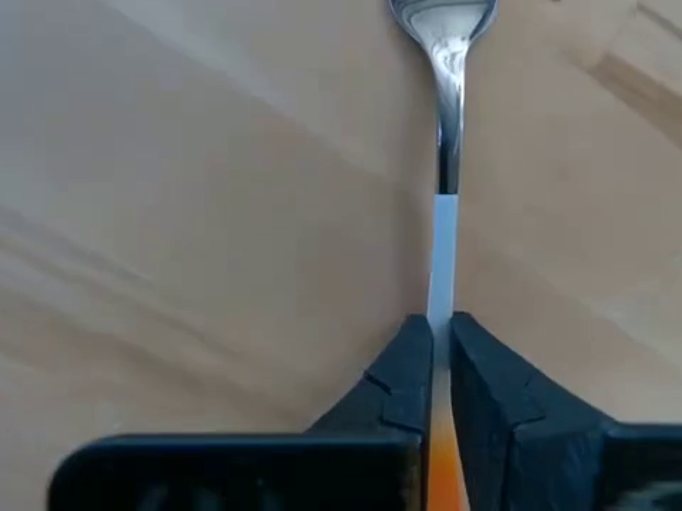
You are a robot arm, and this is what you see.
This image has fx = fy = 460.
Q: How far is the fork @ (445, 169) located from the spot at (311, 161)? A rough figure will do.
A: Close to 1 inch.
Q: What's the camera depth reading for the fork @ (445, 169)? A rough figure will do.
A: It's roughly 4 inches from the lens.
Q: how far the spot at (205, 286) from the spot at (371, 149)
A rough figure will do.
A: The distance is about 2 inches.
Q: what depth is the spot at (168, 293) at
A rough figure will do.
A: 4 inches.
Q: From the camera, how far is the spot at (453, 315)? A rough figure will do.
A: Around 4 inches.
